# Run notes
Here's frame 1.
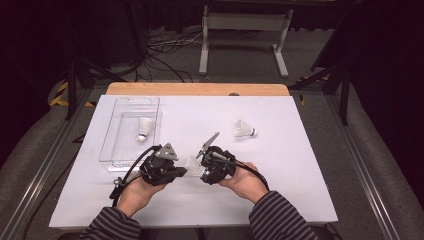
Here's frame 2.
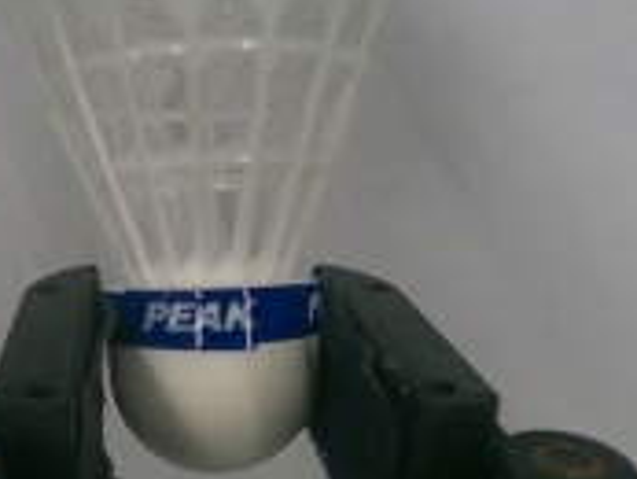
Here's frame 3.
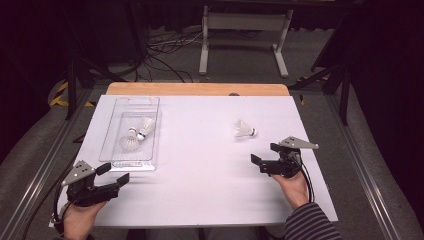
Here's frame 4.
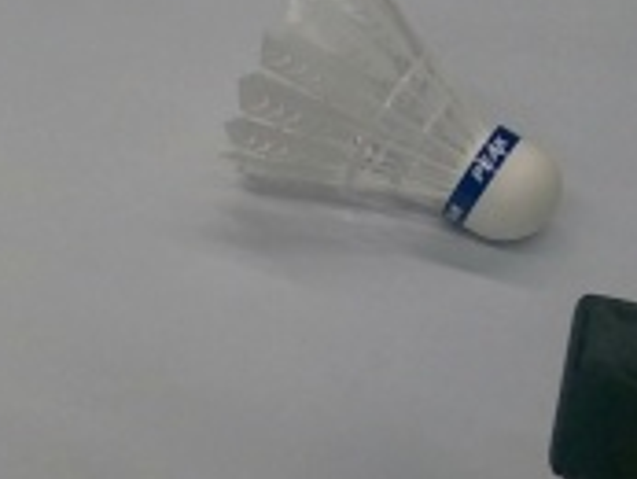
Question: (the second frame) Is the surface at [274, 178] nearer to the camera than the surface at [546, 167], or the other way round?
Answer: The surface at [274, 178]

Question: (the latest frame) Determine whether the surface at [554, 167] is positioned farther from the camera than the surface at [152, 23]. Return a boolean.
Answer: False

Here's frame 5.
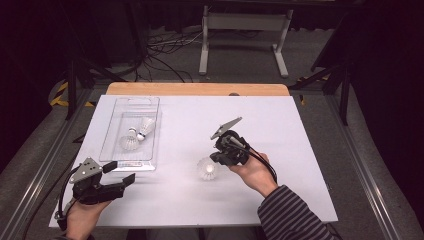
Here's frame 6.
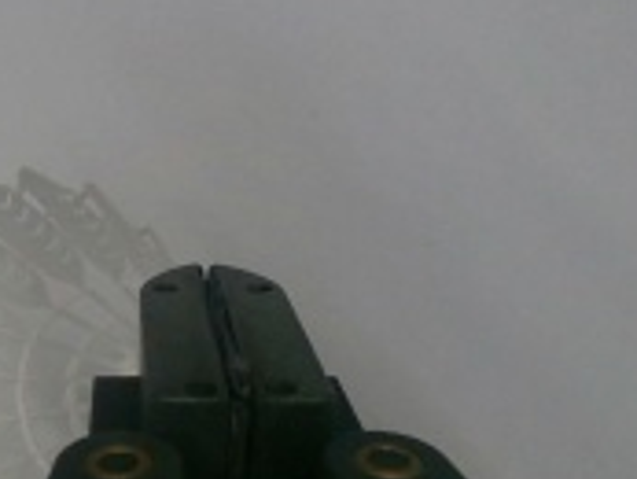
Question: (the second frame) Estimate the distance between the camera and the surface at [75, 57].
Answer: About 6.7 centimeters

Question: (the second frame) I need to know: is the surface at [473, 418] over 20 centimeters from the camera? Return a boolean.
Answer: False

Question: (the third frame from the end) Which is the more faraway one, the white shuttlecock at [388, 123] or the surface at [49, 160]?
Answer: The surface at [49, 160]

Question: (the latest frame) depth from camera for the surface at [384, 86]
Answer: About 23.2 centimeters

